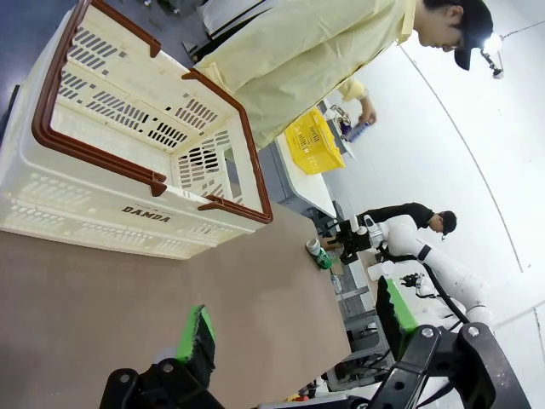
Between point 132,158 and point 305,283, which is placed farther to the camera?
point 305,283

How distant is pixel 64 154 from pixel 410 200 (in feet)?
13.797

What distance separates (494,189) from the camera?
3.269 metres

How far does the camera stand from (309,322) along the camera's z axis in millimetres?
912

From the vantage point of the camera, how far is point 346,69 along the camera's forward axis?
2.522 ft

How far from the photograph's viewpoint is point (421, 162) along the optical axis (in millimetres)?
3884

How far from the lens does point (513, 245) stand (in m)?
3.013

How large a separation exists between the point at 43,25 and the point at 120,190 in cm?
208.7

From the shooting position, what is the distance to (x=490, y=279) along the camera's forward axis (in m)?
3.110

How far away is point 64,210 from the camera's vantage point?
0.303m

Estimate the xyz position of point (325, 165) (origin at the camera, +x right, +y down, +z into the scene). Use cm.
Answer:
(28.7, -23.5, 163.2)

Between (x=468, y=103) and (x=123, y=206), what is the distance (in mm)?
4643

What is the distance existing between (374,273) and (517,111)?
3.292m

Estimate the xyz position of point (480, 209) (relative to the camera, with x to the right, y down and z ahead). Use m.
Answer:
(2.680, -0.004, 3.342)

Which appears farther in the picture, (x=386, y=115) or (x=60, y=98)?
(x=386, y=115)

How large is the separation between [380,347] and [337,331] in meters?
1.503

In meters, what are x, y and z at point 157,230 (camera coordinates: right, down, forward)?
(-0.163, 0.030, 0.415)

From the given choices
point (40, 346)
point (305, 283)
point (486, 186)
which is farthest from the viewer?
point (486, 186)

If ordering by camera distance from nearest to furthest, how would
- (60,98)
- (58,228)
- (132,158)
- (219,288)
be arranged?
(58,228), (60,98), (132,158), (219,288)

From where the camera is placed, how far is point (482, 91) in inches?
136.50

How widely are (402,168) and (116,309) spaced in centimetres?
422.7

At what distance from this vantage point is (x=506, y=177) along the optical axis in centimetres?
318.9

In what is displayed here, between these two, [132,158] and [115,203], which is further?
[132,158]
